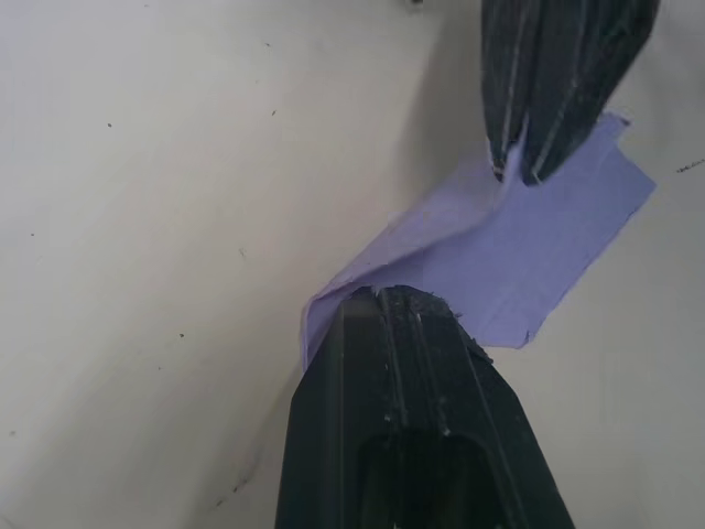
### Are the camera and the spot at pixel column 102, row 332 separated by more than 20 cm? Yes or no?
no

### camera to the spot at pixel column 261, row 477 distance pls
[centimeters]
8.9 cm

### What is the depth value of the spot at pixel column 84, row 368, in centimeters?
9.2 cm

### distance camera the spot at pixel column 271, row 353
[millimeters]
97 mm

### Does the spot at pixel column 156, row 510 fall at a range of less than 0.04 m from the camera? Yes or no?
no

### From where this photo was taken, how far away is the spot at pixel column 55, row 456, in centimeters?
8.5 cm

